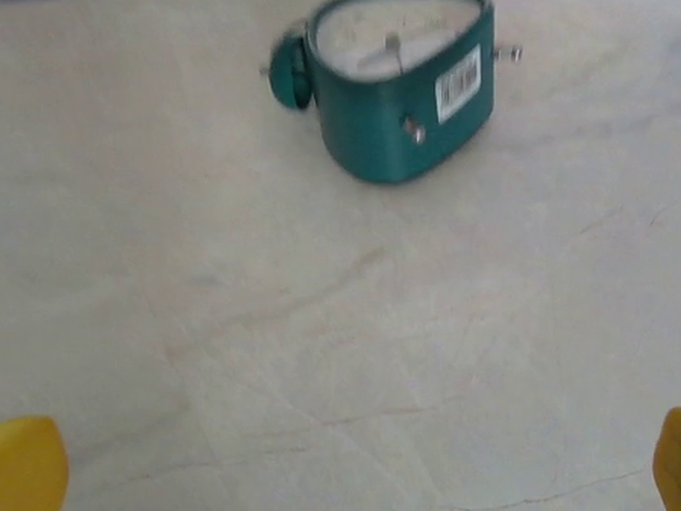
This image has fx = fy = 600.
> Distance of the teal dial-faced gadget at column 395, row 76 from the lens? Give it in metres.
0.229 metres
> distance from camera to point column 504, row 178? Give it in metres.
0.266 metres
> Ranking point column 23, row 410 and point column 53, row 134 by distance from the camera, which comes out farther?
Point column 53, row 134
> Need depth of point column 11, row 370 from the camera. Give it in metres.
0.228 metres
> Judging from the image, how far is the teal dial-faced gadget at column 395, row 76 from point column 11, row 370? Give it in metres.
0.184 metres
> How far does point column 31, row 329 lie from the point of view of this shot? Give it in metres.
0.238 metres
